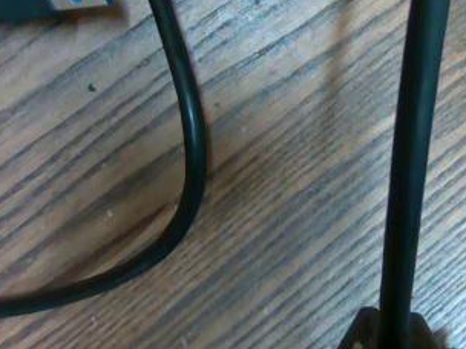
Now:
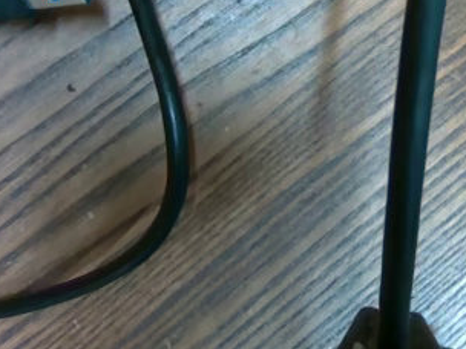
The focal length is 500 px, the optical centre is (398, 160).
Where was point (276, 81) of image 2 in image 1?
[293, 82]
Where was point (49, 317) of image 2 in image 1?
[68, 314]
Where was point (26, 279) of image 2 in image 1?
[46, 276]
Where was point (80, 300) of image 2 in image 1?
[98, 298]
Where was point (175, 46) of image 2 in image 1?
[194, 47]
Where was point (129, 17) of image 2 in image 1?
[149, 18]
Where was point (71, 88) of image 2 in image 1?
[91, 87]
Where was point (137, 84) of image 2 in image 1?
[156, 85]
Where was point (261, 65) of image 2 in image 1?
[278, 65]
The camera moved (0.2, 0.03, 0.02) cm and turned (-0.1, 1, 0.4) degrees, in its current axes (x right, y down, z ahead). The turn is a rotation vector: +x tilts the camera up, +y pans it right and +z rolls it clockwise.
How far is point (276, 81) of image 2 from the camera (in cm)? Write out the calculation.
Same point in image 1: (293, 82)
Lens distortion: small
With the camera's turn undone = (293, 82) rotated by (0.1, -1, -0.4) degrees = (283, 82)
Parallax in x = 283 - 276 = 7 px, too small to triangulate
Depth ≈ 13.9 cm
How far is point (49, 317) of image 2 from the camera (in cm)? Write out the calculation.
Same point in image 1: (68, 314)
Lens distortion: small
With the camera's turn undone = (68, 314) rotated by (0.1, -1, -0.4) degrees = (57, 317)
Parallax in x = 57 - 49 = 8 px, too small to triangulate
Depth ≈ 12.9 cm
